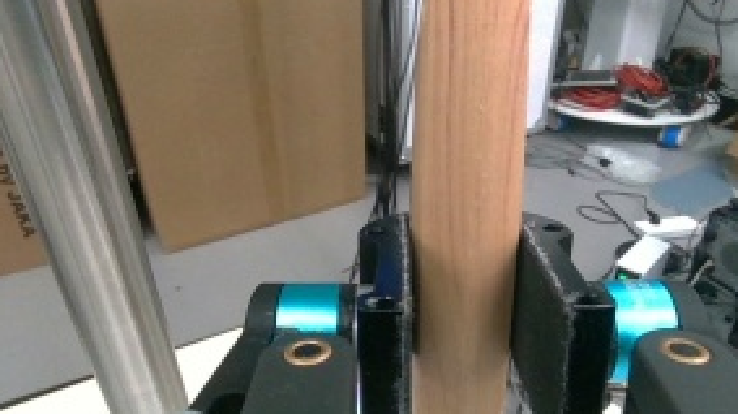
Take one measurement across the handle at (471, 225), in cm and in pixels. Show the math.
Actual size ≈ 1.8 cm
Opposite edges: (412, 223), (519, 227)
Size in the image = √((519 - 412)² + (227 - 223)²) = 107 px
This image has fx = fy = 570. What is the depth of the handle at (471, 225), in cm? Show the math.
Distance = focal length · actual size / size in the image = 570 · 1.8 / 107 = 9.6 cm
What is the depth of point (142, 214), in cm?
188.4
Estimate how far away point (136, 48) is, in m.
1.467
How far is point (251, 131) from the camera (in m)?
1.725
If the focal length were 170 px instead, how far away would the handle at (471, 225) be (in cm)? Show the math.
Distance = focal length · actual size / size in the image = 170 · 1.8 / 107 = 2.9 cm
